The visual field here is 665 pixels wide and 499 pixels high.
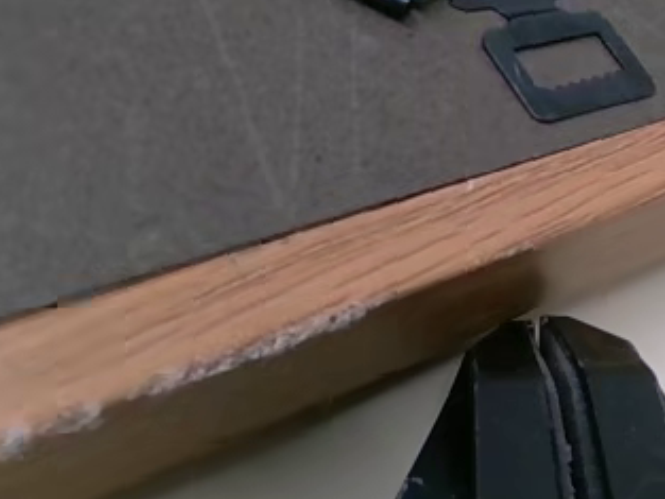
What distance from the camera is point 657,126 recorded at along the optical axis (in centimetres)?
9.9

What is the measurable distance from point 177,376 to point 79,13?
45mm

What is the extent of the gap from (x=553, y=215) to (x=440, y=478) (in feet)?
0.104

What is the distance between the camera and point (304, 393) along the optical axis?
85 millimetres

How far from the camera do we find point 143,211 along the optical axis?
0.262ft

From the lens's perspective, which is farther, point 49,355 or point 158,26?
point 158,26

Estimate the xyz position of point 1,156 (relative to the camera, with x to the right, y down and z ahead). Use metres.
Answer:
(-0.030, -0.008, 0.081)

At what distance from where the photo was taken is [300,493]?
3.77 inches

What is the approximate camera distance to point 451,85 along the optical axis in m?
0.097

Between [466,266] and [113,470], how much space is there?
1.48 inches

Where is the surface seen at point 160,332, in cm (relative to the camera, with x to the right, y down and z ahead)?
(-1.4, 0.7, 7.2)

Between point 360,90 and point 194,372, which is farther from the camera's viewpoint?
point 360,90

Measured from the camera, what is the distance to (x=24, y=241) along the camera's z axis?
0.076m

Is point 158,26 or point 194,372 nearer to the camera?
point 194,372

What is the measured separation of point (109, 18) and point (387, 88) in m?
0.031

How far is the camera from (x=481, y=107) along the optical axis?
0.313 feet

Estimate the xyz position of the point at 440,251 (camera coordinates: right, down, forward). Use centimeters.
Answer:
(1.1, 0.0, 8.1)

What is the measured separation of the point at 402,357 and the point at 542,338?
0.62 inches

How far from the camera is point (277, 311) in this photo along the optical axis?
75mm

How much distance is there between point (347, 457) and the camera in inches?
3.88

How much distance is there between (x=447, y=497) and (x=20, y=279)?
1.58 inches
